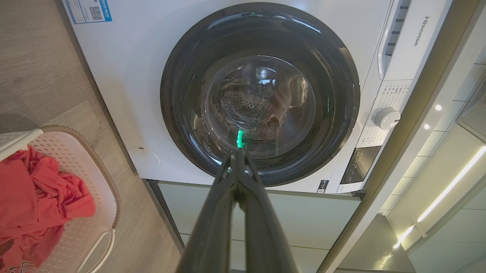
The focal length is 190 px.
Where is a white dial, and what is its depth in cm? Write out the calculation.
Pixel: (387, 118)
Edges: (380, 128), (393, 108)
Apparent span = √((393 - 380)² + (128 - 108)²) = 24 px
Physical span ≈ 5.3 cm
Depth = focal length · physical span / apparent span = 190 · 5.3 / 24 = 42.0 cm
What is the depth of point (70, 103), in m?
0.464
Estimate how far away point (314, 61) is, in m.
0.379
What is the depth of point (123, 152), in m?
0.659
